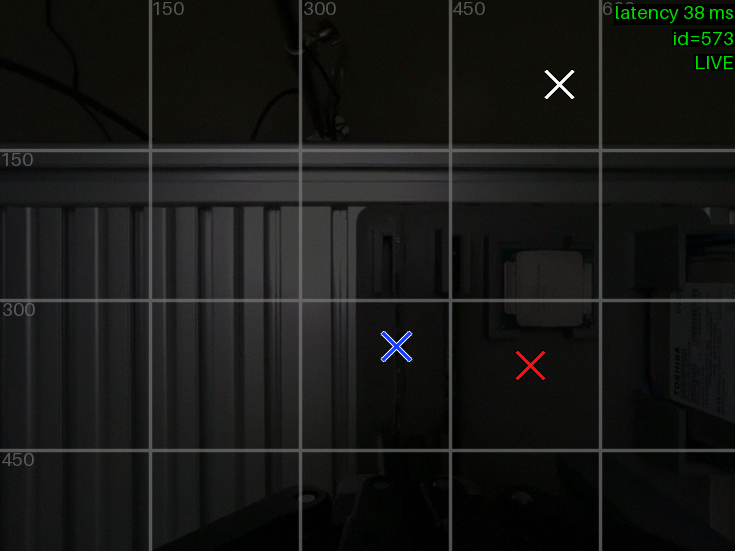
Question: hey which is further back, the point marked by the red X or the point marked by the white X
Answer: The point marked by the white X.

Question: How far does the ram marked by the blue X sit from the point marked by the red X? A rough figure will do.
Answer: About 8 centimeters.

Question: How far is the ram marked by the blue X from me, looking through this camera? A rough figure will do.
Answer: About 26 centimeters.

